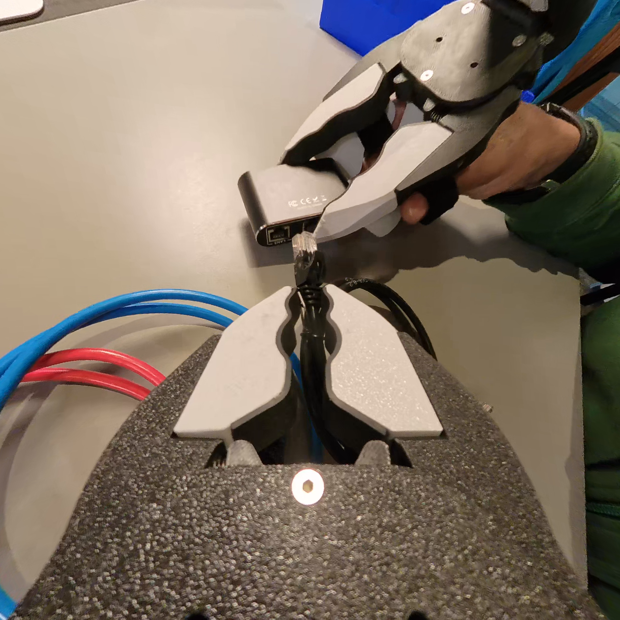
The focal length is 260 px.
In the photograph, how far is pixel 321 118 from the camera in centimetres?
17.5

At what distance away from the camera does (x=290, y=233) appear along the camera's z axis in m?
0.175

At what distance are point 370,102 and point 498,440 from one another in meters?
0.190

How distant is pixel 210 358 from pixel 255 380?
0.060 feet

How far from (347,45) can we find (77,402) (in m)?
0.504

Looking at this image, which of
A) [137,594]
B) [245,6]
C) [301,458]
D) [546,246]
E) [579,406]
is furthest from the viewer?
[245,6]

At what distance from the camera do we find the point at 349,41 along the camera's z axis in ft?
1.173

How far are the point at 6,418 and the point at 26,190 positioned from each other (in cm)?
13.6

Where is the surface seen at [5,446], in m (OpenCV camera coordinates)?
(-0.136, 0.061, 0.116)

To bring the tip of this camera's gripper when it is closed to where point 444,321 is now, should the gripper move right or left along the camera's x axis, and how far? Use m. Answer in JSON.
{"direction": "right", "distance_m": 0.115}

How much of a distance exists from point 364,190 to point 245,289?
9.9cm

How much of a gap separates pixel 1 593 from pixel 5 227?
17.1 centimetres

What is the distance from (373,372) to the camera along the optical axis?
0.259ft

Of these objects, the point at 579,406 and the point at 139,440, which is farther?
the point at 579,406

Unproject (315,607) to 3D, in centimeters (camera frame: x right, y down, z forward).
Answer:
(0.1, 4.2, 3.7)

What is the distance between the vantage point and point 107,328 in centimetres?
14.6

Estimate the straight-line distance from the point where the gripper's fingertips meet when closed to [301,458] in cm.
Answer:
9.5

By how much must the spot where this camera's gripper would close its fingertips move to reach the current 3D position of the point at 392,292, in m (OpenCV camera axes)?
(0.059, -0.003, 0.043)

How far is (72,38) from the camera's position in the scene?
220 millimetres

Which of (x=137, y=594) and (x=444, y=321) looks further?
(x=444, y=321)

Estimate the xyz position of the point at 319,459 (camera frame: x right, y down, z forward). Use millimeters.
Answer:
(5, 85, 148)

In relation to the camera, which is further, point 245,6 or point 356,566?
point 245,6

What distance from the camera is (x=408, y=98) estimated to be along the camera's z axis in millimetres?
165

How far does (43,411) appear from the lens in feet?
0.406

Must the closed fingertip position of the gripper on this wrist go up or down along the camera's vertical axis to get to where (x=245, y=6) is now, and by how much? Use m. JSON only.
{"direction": "up", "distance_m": 0.369}

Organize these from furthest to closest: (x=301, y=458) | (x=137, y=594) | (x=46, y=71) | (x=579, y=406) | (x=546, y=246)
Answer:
(x=546, y=246) → (x=579, y=406) → (x=46, y=71) → (x=301, y=458) → (x=137, y=594)

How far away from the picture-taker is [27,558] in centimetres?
10.5
